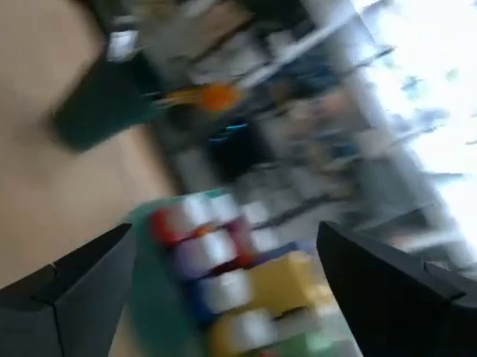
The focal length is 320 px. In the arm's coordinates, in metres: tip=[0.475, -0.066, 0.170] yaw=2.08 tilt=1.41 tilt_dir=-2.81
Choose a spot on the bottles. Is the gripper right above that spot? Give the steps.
Bottles: pixel (218, 281)
Spot straight below the gripper: below the image
Offset right in the image ≈ 0.100 m
Offset up in the image ≈ 0.083 m
Image right, in the arm's axes = (cos(yaw), sin(yaw)) = (cos(2.08), sin(2.08)) = (-0.487, 0.873)
Image up, in the arm's axes = (-sin(yaw), cos(yaw)) = (-0.873, -0.487)
Move = offset right * image right + offset up * image up = 0.100 * (-0.487, 0.873) + 0.083 * (-0.873, -0.487) = (-0.121, 0.047) m
Goal = tip + move = (0.475, -0.066) + (-0.121, 0.047) = (0.354, -0.019) m
Length of the move = sqrt((-0.121)^2 + 0.047^2) = 0.130 m
Lined up (within 0.02 m)? 0.130 >= 0.02, so no
